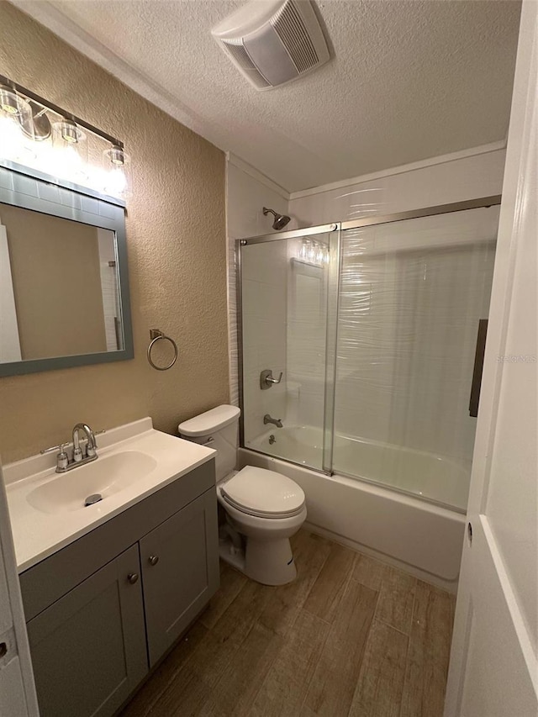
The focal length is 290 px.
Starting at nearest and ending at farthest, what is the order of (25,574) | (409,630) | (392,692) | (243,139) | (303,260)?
1. (25,574)
2. (392,692)
3. (409,630)
4. (243,139)
5. (303,260)

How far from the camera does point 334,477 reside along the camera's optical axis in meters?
1.83

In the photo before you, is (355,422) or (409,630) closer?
(409,630)

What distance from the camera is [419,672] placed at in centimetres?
117

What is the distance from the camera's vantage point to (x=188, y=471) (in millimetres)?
1151

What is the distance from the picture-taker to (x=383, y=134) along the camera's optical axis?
164cm

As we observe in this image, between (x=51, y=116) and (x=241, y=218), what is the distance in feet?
3.63

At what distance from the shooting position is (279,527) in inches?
55.8

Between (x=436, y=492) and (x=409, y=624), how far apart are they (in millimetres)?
651

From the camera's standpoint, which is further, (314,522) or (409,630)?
(314,522)

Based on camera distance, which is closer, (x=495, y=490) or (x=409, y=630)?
(x=495, y=490)

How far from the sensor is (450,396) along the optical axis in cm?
201

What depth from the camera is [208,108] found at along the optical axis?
4.73 feet

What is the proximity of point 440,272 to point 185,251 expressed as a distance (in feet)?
5.34

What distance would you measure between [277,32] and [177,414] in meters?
1.67

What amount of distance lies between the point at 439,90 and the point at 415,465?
2.09 meters

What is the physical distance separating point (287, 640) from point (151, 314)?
5.26ft

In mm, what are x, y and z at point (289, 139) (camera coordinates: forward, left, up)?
(1688, -118, 1259)

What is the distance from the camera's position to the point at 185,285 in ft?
5.32

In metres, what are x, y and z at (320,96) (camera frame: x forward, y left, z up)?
(1.35, -0.24, 1.21)

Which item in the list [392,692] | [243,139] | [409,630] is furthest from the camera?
[243,139]

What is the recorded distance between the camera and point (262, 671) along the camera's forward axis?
1.17 m

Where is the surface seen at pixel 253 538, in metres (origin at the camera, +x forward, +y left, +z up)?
(1.53, 0.08, -0.94)
